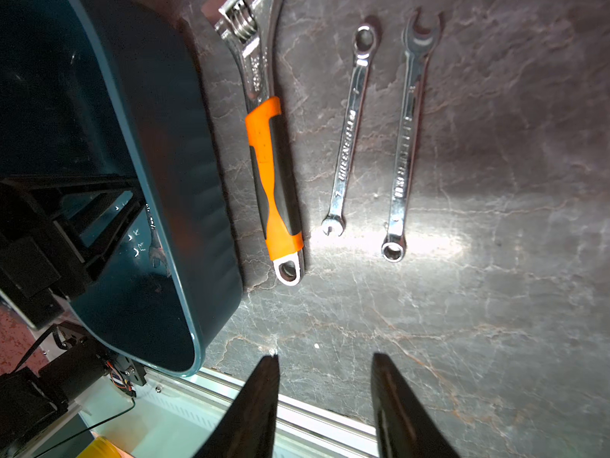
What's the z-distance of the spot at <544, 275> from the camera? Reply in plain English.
I'd estimate 128 millimetres.
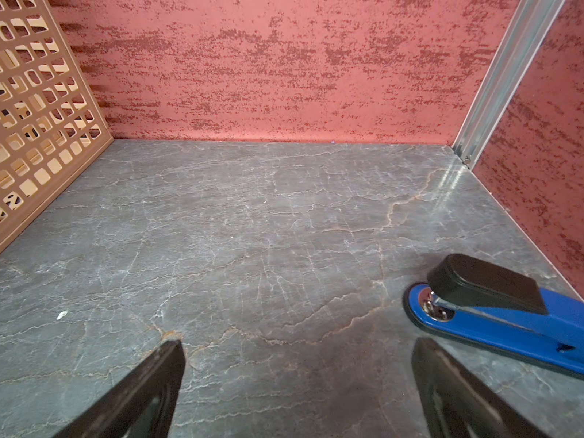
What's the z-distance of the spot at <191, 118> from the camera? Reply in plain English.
I'd estimate 421 millimetres.
